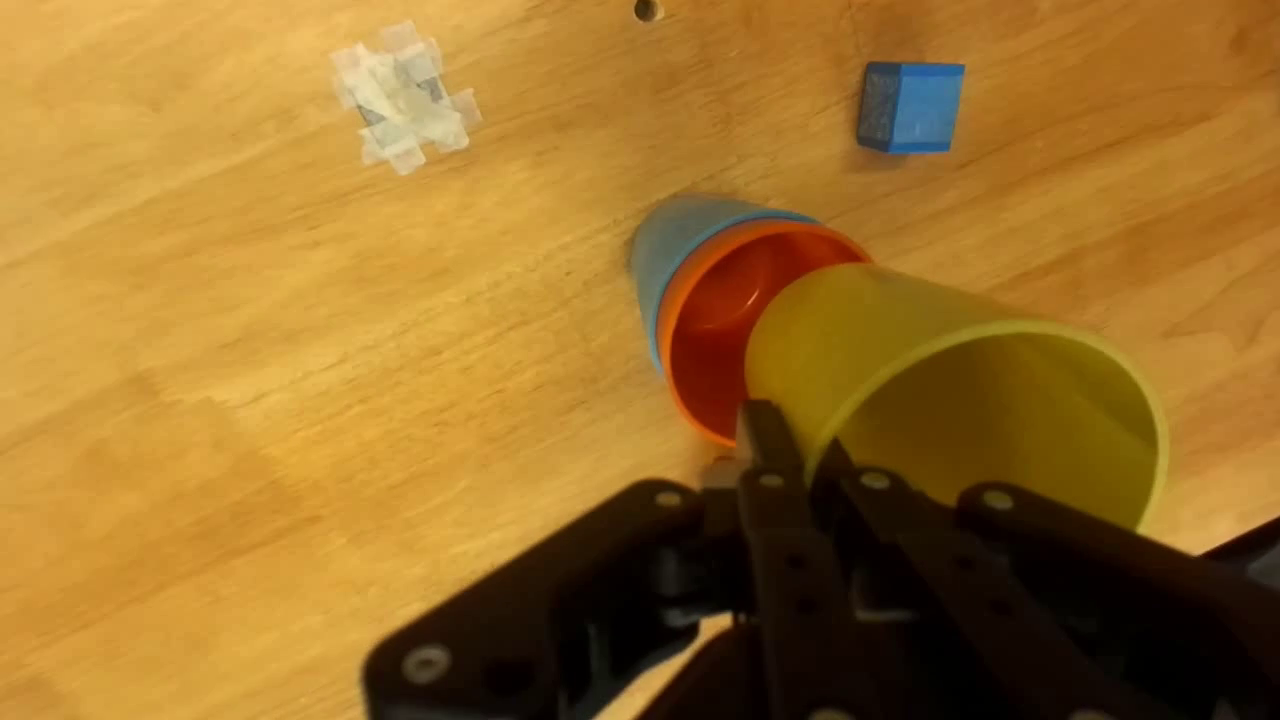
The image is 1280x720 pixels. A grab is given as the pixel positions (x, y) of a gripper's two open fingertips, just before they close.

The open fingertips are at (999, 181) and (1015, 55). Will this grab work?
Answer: No

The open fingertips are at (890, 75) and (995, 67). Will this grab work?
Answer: No

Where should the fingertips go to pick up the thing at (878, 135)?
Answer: [[815, 93], [976, 96]]

